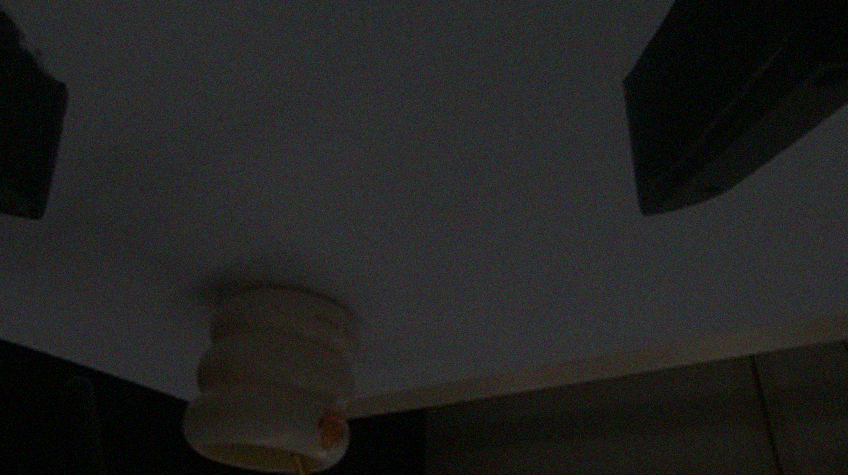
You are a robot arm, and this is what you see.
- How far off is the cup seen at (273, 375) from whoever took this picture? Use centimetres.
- approximately 34.9 centimeters
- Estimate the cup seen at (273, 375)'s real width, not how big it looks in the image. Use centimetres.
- approximately 9.4 centimeters
